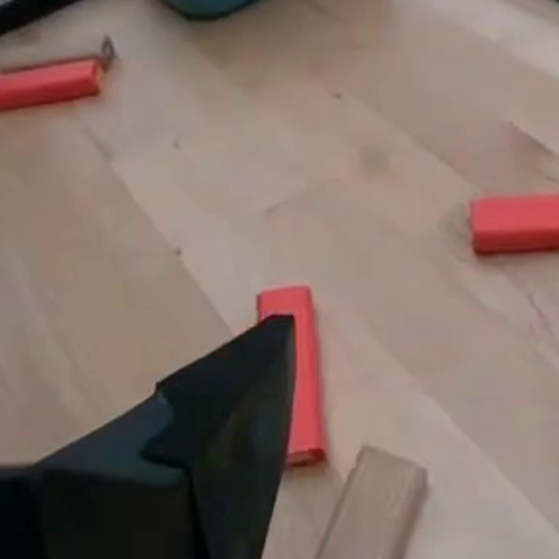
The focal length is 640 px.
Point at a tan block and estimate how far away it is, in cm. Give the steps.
Position in the image: (371, 516)
Opposite edges: (334, 509), (410, 535)
Span in the image = sqrt((410 - 334)^2 + (535 - 509)^2) = 80 px
Actual span: about 2.7 cm
Distance from the camera = focal length * actual span / span in the image = 640 * 2.7 / 80 = 21.6 cm
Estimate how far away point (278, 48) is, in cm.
43.4
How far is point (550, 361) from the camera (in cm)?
25.8
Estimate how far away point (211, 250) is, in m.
0.320
